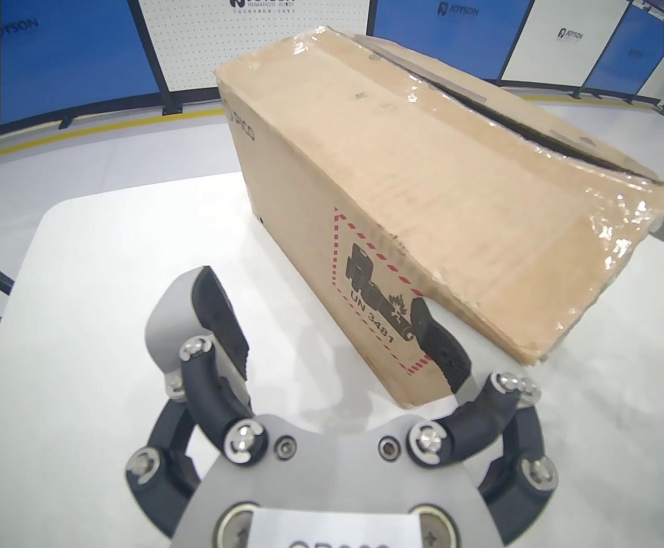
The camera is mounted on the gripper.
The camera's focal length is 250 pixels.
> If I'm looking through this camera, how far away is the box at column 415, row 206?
0.119 meters
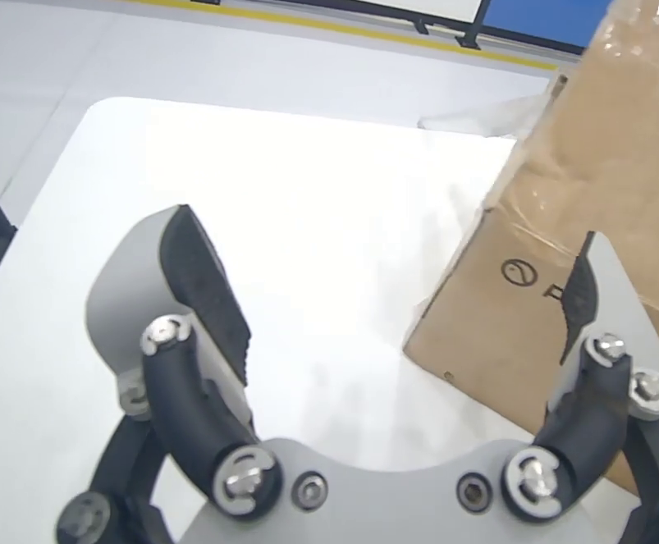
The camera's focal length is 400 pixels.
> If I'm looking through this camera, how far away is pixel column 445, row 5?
1.918 meters
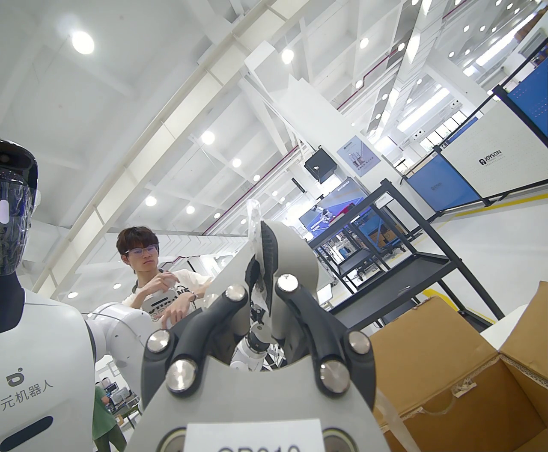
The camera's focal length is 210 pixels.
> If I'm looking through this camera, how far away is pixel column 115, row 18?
2.578 meters
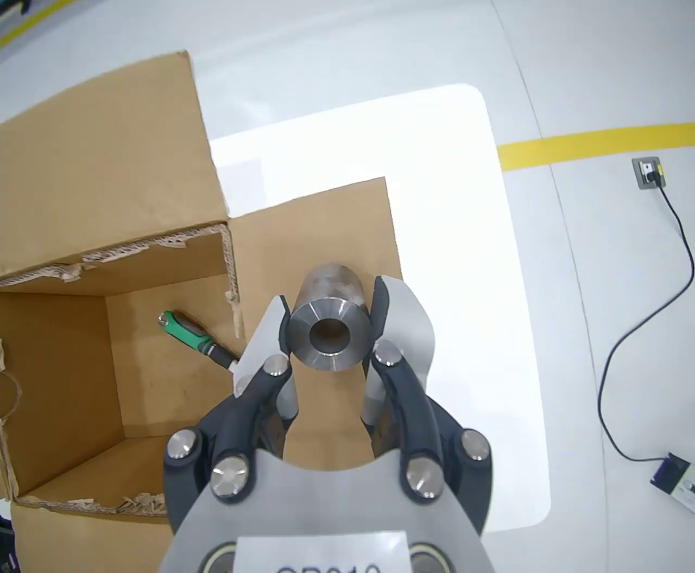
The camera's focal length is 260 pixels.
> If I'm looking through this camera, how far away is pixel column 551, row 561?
0.803 meters
